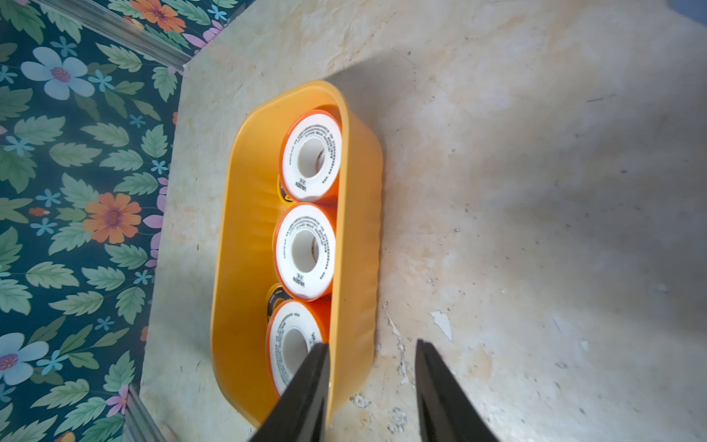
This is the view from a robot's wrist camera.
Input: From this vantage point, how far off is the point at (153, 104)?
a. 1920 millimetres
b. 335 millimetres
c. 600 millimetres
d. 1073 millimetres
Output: c
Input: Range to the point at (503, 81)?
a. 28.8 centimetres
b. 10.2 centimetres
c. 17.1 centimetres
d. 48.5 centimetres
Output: c
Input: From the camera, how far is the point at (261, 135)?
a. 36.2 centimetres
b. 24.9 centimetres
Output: b
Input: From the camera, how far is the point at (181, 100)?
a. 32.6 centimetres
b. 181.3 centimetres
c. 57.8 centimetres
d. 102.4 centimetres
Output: c
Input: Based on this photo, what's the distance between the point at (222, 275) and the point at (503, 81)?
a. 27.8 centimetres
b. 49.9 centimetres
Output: a
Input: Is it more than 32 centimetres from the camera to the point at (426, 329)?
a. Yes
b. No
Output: b
